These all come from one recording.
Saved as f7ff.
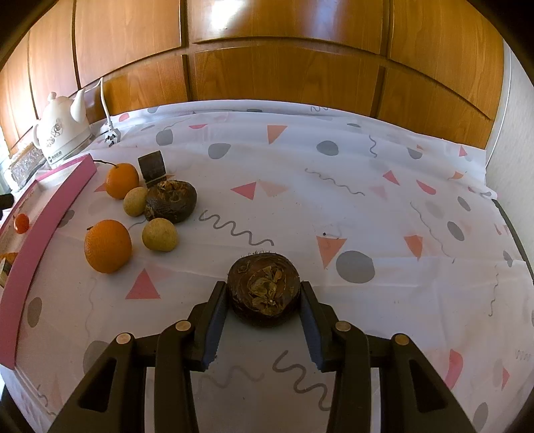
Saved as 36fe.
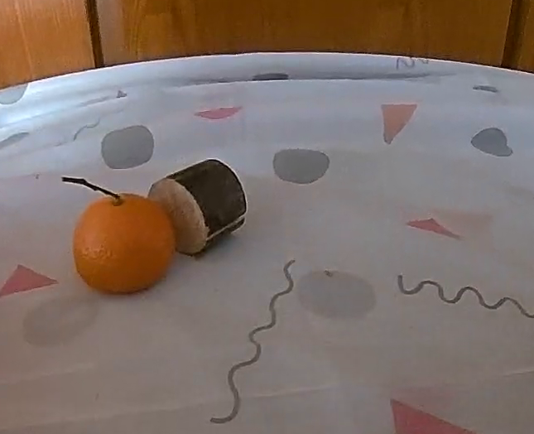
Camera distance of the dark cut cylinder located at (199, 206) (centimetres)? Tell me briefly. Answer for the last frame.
Roughly 19.9cm from the viewpoint.
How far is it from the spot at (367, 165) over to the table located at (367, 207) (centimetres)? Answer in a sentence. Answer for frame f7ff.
That's roughly 8.4cm.
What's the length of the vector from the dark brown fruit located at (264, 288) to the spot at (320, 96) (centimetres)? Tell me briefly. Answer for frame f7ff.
38.3cm
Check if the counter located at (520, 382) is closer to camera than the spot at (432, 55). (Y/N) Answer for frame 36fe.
Y
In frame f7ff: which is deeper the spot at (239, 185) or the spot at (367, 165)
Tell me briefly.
the spot at (367, 165)
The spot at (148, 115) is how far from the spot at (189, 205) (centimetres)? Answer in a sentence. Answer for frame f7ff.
I get 35.2cm.
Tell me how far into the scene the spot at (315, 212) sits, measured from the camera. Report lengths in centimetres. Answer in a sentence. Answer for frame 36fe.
I'd estimate 24.1cm.
